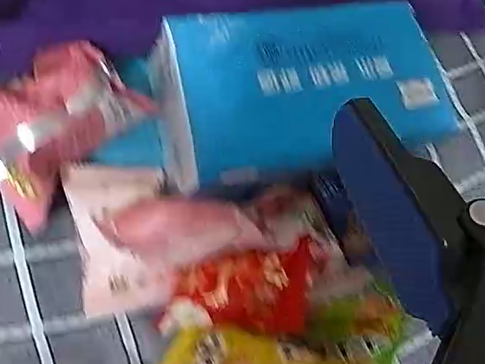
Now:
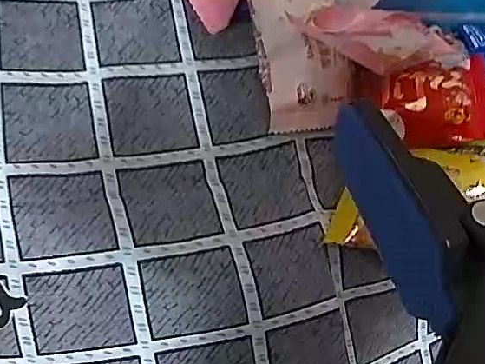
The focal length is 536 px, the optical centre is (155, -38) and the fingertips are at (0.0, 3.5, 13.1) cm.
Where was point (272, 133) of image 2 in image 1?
[90, 316]
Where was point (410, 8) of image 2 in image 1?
[228, 189]
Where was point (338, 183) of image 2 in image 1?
[161, 352]
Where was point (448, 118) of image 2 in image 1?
[249, 309]
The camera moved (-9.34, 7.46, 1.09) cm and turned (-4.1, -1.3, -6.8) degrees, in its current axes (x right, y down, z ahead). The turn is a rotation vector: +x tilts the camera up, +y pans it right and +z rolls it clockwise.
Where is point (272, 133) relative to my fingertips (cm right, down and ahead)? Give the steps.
Same point in image 1: (90, 316)
Lens distortion: too large to triangulate
Depth by eye ≈ 21.1 cm
Right of the camera ≈ 4.9 cm
Down from the camera ≈ 7.1 cm
From the fingertips = (right, down, depth) - fingertips = (4.9, 7.1, 21.1) - (0.0, 3.5, 13.1) = (4.9, 3.6, 8.0) cm
Would closing now pinch that exact spot? no
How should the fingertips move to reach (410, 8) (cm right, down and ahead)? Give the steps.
Same point in image 1: (228, 189)
Lens distortion: too large to triangulate
Depth by eye ≈ 23.8 cm
Right of the camera ≈ 12.4 cm
Down from the camera ≈ 2.2 cm
From the fingertips = (right, down, depth) - fingertips = (12.4, 2.2, 23.8) - (0.0, 3.5, 13.1) = (12.4, -1.3, 10.7) cm
Would closing now pinch that exact spot? no
